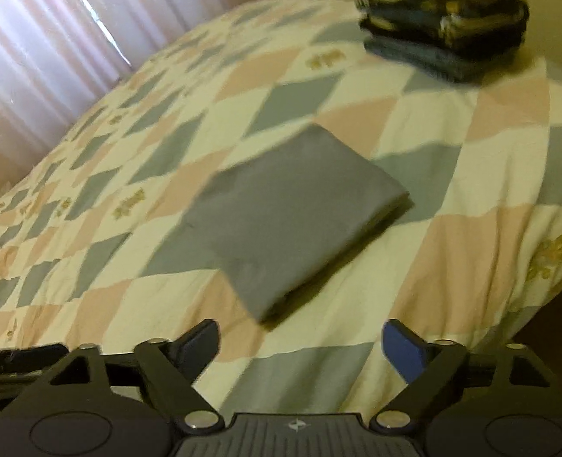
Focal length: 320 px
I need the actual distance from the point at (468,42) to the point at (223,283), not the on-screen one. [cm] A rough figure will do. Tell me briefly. The Euclidean distance from the point at (468,42) to the point at (223,283) measures 50 cm.
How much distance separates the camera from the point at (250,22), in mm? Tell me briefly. In this image, the depth of the point at (250,22) is roughly 942 mm.
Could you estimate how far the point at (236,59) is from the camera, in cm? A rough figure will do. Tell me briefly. In this image, the depth of the point at (236,59) is roughly 67 cm.
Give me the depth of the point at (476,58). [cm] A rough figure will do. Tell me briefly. From the lens, the point at (476,58) is about 40 cm away.
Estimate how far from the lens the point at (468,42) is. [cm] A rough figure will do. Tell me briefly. The point at (468,42) is at a depth of 37 cm.
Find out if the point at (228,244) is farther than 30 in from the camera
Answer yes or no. no
